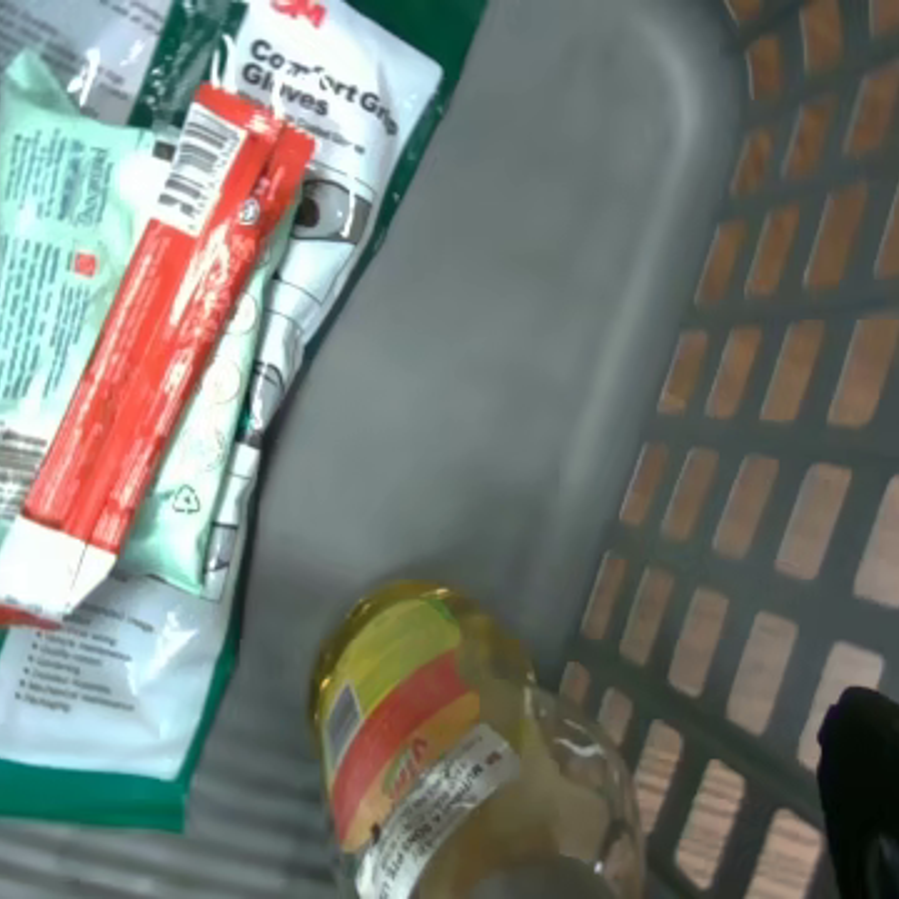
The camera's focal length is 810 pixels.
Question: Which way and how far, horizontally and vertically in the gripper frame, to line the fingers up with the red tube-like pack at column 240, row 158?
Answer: Move the gripper 4.2 cm left and 4.8 cm up.

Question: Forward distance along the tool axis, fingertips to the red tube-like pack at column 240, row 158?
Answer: 15.2 cm ahead.

